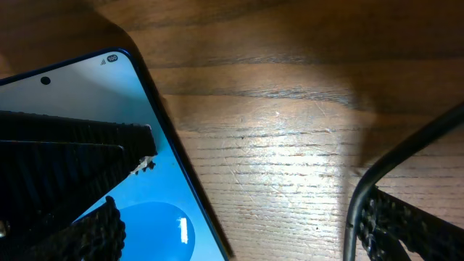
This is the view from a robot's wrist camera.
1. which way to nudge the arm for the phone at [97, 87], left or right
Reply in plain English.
With respect to the fingers, the phone at [97, 87] is located on the left.
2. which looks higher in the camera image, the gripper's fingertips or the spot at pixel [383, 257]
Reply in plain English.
The gripper's fingertips are higher in the camera image.
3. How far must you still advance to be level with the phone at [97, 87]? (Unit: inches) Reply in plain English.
Looking down the gripper's axis, the fingertips are behind the phone at [97, 87] by 1.7 in.
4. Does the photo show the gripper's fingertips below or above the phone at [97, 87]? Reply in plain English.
In the photo, the gripper's fingertips are below the phone at [97, 87].
